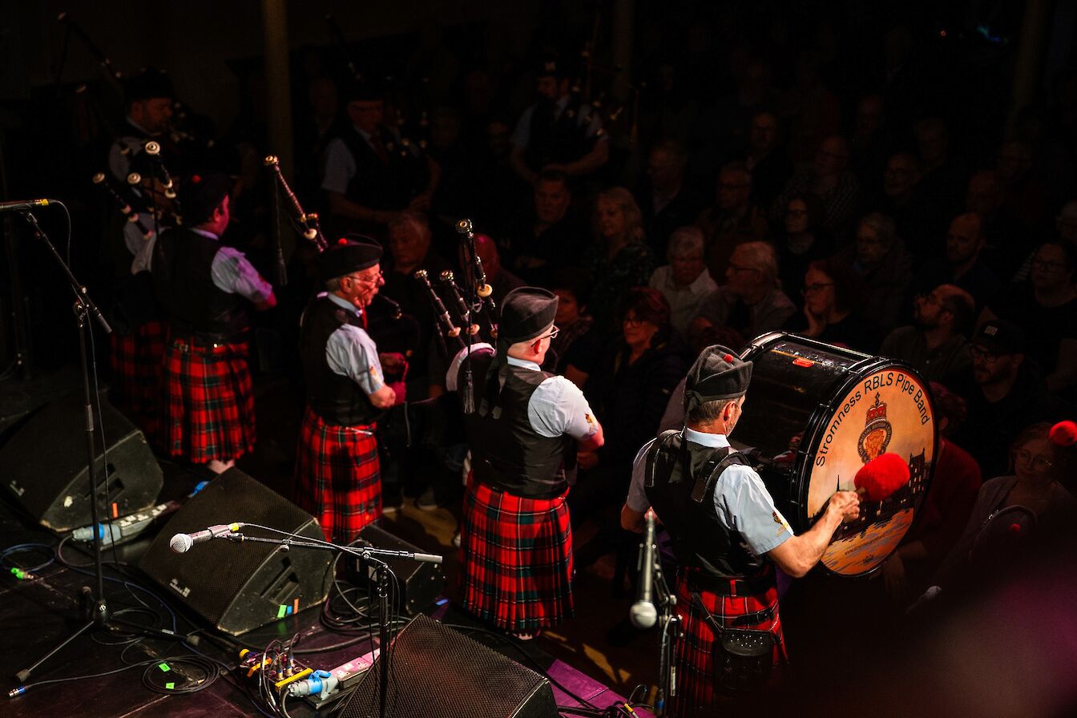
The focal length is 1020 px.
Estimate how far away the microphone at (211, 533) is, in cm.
252.3
